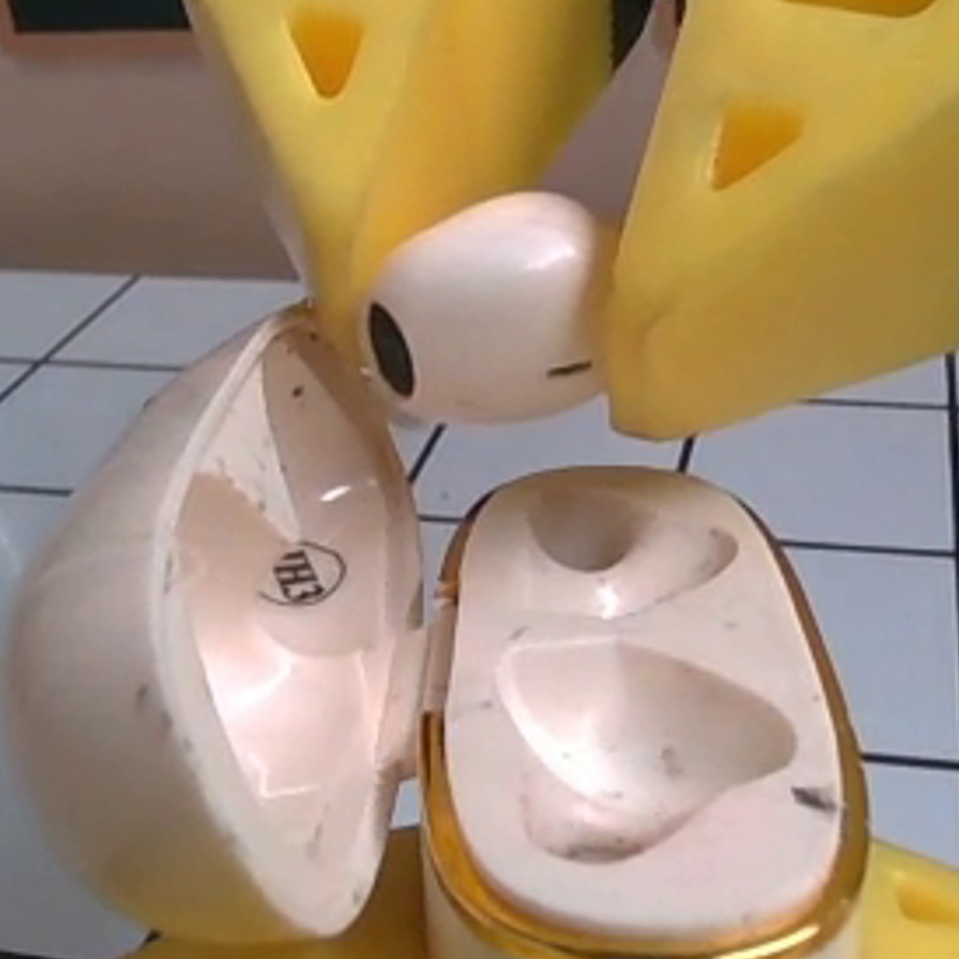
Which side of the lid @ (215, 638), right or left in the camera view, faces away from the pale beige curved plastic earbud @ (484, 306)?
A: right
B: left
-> B: left
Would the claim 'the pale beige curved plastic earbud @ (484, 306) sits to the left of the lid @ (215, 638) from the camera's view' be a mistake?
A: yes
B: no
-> A: yes
